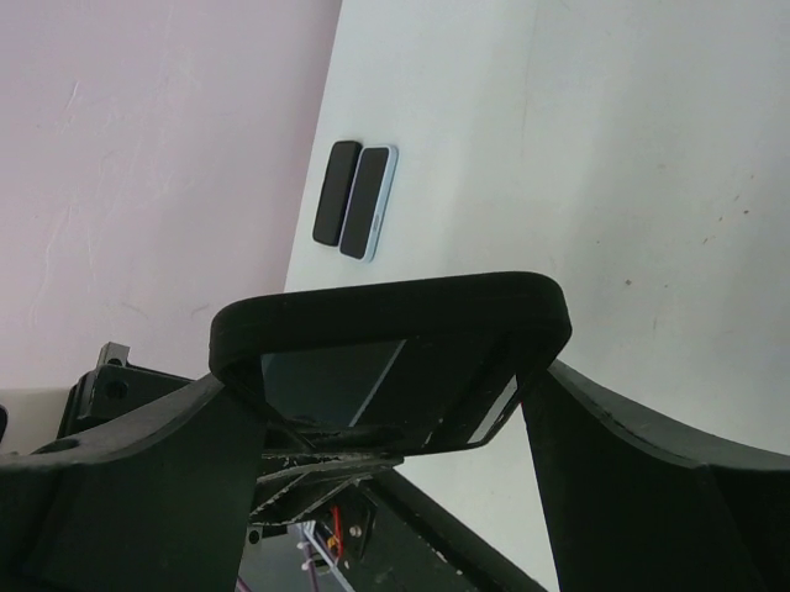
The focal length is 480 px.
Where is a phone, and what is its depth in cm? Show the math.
Pixel: (374, 175)
Edges: (354, 257), (381, 145)
Apparent size = sqrt((381 - 354)**2 + (257 - 145)**2) = 115 px
Actual size ~ 14.6 cm
Depth = focal length * actual size / apparent size = 480 * 14.6 / 115 = 60.9 cm
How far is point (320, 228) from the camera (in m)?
0.720
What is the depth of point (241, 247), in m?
0.813
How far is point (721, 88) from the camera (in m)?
0.318
